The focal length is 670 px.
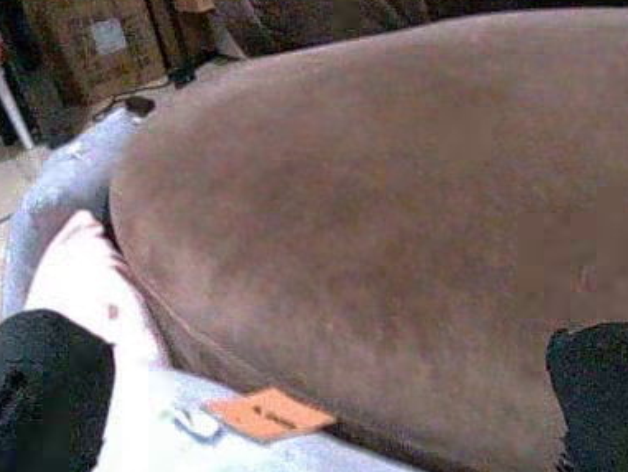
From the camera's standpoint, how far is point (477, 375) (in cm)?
26.8

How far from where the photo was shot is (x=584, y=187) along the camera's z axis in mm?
331

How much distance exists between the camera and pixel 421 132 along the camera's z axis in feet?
1.343

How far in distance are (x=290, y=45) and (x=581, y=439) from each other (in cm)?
68.8

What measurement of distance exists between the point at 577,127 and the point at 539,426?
194 mm

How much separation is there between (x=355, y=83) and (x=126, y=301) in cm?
22.7

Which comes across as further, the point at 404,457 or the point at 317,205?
the point at 317,205

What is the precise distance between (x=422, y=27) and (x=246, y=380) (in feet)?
1.620

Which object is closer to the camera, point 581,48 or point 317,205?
point 317,205

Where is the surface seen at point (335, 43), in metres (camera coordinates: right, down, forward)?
(0.021, -0.197, 0.709)

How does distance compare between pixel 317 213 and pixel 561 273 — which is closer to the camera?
pixel 561 273

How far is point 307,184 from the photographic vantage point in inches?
15.68

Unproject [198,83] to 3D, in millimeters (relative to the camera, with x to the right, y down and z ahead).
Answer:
(-113, -147, 657)

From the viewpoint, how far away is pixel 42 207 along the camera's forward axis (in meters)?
0.579

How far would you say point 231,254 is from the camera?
1.237 feet

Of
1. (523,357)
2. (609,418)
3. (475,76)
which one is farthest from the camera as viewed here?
(475,76)

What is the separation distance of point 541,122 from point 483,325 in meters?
0.163

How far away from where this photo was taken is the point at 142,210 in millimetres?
474

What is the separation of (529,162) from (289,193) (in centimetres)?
13.4

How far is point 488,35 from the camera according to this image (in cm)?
57.2

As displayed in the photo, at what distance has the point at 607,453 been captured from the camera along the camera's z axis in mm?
89

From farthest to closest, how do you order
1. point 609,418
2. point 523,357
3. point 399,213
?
point 399,213 > point 523,357 > point 609,418

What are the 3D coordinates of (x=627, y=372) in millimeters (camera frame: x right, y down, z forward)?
(40, 18, 87)
